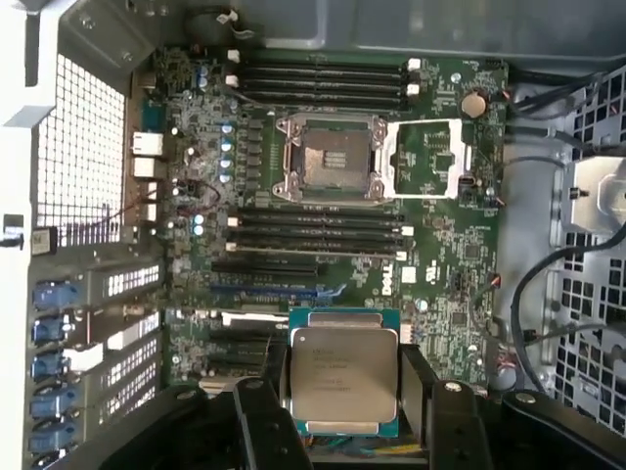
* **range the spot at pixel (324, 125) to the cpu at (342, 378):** 23.1 centimeters.
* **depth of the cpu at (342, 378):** 15.2 centimeters.
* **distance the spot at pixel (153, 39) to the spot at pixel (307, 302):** 23.3 centimeters.
